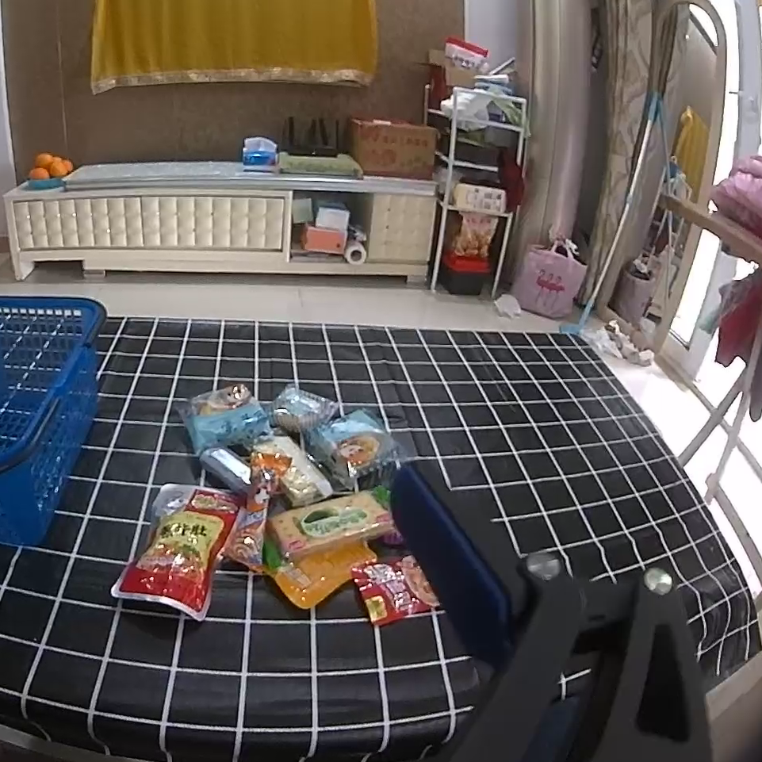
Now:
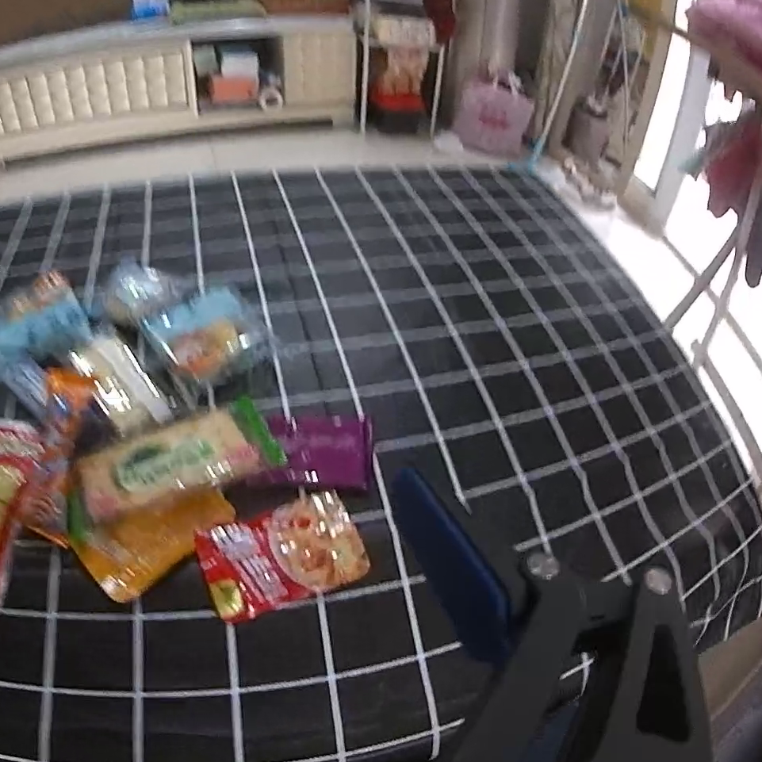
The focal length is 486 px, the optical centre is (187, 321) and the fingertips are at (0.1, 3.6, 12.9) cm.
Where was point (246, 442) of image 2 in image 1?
[386, 512]
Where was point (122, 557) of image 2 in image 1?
[303, 581]
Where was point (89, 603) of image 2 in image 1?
[273, 614]
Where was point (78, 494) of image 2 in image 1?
[271, 538]
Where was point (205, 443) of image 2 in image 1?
[361, 510]
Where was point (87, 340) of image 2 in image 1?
[269, 435]
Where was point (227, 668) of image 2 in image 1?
[375, 655]
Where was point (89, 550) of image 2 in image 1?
[280, 576]
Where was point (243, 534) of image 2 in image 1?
[385, 569]
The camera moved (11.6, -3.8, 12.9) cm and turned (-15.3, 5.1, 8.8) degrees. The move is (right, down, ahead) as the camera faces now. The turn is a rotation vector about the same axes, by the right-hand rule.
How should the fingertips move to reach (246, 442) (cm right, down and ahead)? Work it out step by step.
In image 1: (386, 512)
Lens distortion: too large to triangulate
Depth by eye ≈ 27.9 cm
Right of the camera ≈ 3.4 cm
Down from the camera ≈ 7.1 cm
From the fingertips = (right, down, depth) - fingertips = (3.4, 7.1, 27.9) - (0.1, 3.6, 12.9) = (3.3, 3.5, 15.0) cm
Is that point where the fingertips would close? no
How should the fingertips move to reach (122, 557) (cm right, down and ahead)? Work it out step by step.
In image 1: (303, 581)
Lens distortion: too large to triangulate
Depth by eye ≈ 24.2 cm
Right of the camera ≈ -3.6 cm
Down from the camera ≈ 12.9 cm
From the fingertips = (right, down, depth) - fingertips = (-3.6, 12.9, 24.2) - (0.1, 3.6, 12.9) = (-3.7, 9.3, 11.3) cm
Is that point where the fingertips would close? no
